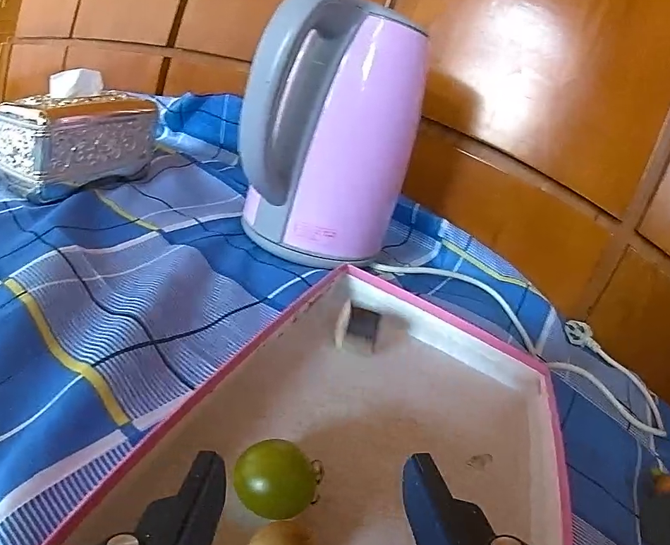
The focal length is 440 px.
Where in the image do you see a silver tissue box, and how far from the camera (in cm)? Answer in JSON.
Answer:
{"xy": [73, 145], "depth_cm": 36.6}

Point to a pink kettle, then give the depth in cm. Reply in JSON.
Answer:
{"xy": [331, 138], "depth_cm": 34.4}

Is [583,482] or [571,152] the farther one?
[571,152]

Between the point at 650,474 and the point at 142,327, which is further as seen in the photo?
the point at 650,474

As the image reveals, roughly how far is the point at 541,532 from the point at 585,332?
1.205 ft

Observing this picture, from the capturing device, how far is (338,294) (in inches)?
13.00

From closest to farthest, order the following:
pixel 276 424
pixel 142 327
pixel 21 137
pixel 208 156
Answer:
pixel 276 424 < pixel 142 327 < pixel 21 137 < pixel 208 156

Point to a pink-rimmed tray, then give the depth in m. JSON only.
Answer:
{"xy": [549, 421], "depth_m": 0.254}

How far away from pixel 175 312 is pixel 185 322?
0.010 metres

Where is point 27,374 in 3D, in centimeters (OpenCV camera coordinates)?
(-15.4, 4.5, 17.3)

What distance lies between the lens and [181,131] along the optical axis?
0.679 m

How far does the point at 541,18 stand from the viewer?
16.83 inches

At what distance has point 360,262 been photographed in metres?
0.406

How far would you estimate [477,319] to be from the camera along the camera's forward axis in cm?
38.4

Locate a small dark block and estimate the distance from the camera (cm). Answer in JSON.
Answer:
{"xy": [362, 327], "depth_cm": 31.4}

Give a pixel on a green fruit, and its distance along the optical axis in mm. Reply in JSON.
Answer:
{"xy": [274, 478], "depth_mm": 144}

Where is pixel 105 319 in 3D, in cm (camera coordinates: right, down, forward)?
(-13.8, 2.4, 23.4)

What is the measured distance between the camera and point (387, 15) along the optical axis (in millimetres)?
312

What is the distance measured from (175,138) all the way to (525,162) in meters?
0.516

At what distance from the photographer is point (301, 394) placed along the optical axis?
0.232 m

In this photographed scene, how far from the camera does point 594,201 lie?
0.460 metres

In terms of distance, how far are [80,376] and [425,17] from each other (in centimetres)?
55.3
